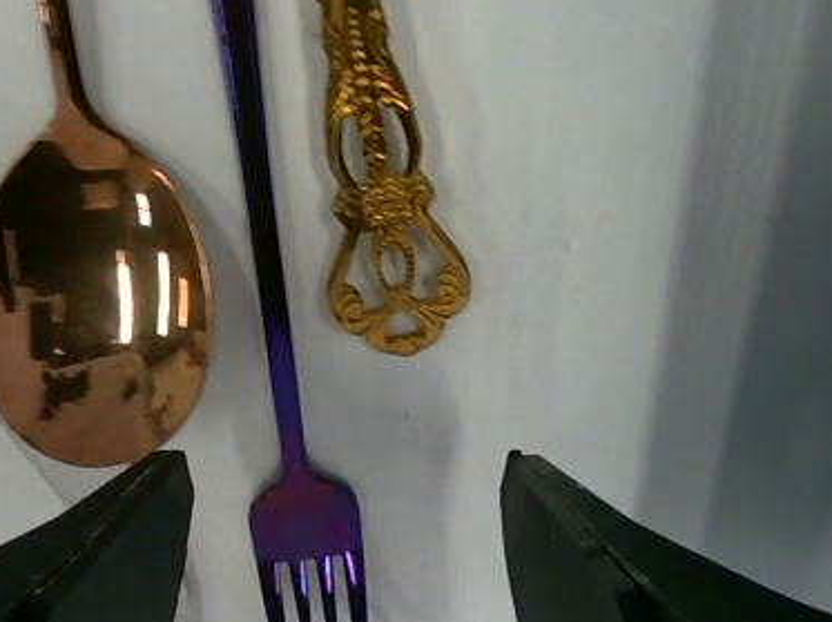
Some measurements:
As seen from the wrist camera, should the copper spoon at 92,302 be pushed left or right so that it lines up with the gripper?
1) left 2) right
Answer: 2
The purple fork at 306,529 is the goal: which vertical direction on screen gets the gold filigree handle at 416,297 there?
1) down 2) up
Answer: 1
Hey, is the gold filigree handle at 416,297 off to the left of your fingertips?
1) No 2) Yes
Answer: 1
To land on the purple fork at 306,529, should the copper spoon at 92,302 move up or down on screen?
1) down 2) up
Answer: 1
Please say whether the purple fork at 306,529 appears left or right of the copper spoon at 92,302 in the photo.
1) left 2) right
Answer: 2
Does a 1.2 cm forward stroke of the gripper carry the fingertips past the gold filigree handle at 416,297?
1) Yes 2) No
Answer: 2
